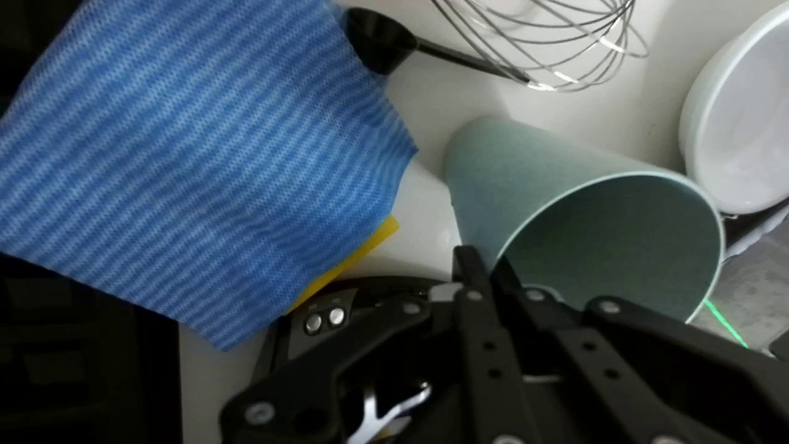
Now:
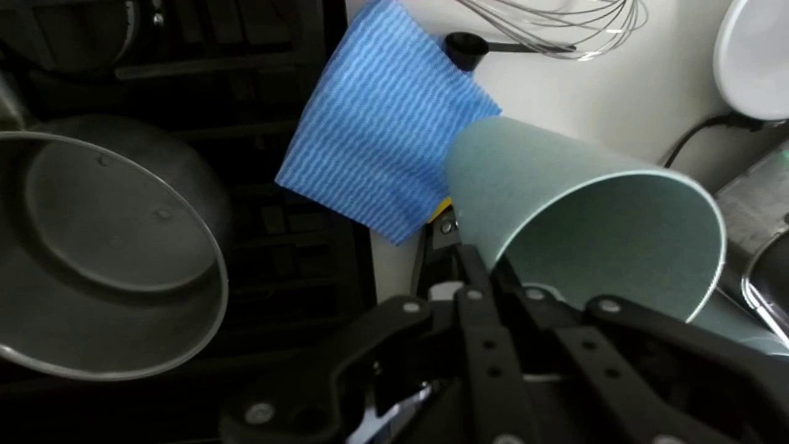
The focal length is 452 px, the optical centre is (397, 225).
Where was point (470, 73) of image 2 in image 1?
[381, 78]
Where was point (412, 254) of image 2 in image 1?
[252, 357]
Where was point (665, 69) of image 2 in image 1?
[626, 131]
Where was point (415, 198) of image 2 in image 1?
[265, 276]
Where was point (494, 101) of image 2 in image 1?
[408, 133]
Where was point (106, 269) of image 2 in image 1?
out of view
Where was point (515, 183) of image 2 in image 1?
moved
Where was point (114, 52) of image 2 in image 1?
out of view
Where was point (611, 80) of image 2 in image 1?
[564, 132]
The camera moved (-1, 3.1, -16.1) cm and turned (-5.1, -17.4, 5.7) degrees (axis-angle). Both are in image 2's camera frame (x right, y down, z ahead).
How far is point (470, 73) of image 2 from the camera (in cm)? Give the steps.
In image 1: (381, 78)
Lens distortion: small
With the camera's turn undone = (381, 78) rotated by (5.1, 17.4, -5.7) degrees = (505, 22)
Disparity in y = 22 − 73 = -51 px
Pixels from centre = 22 − 225 = -203 px
Depth = (focal length × move down − pixels from centre × move ahead) ÷ disparity = (452 × 3.1 − (-203) × (-16.1)) ÷ (-51) = (1401.2 − 3268.3) ÷ (-51) = -1867.1 ÷ (-51) = 36.6 cm
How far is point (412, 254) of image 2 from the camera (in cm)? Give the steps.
In image 1: (252, 357)
Lens distortion: small
With the camera's turn undone = (252, 357) rotated by (5.1, 17.4, -5.7) degrees = (406, 316)
Disparity in y = 316 − 254 = 62 px
Pixels from centre = 316 − 225 = 91 px
Depth = (focal length × move down − pixels from centre × move ahead) ÷ disparity = (452 × 3.1 − 91 × (-16.1)) ÷ 62 = (1401.2 − (-1465.1)) ÷ 62 = 2866.3 ÷ 62 = 46.2 cm
